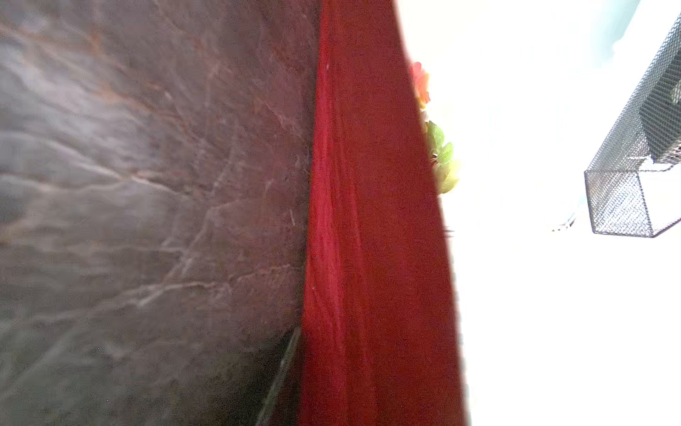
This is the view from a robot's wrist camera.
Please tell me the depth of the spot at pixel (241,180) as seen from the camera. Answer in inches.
3.1in

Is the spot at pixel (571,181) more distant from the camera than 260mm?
yep

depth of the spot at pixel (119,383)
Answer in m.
0.048m

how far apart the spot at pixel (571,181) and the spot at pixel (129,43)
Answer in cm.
83.7cm

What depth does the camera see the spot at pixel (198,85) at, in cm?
6.6cm

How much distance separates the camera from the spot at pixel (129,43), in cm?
5.2cm

